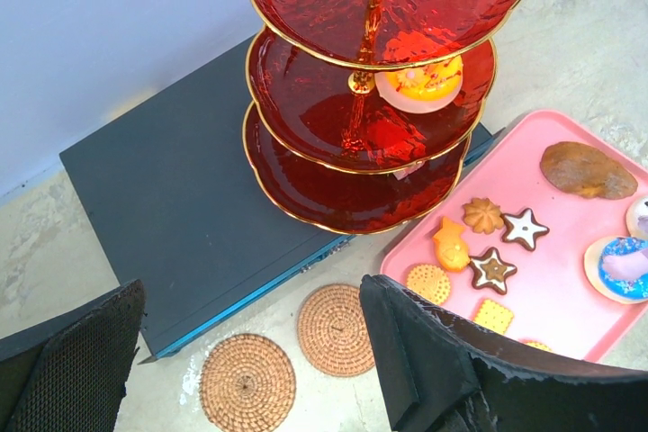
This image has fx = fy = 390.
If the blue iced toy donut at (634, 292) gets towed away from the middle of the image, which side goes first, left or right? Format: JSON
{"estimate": "right"}

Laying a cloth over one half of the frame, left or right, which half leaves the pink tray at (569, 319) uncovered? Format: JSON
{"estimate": "left"}

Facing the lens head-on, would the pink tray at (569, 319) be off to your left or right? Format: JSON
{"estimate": "left"}

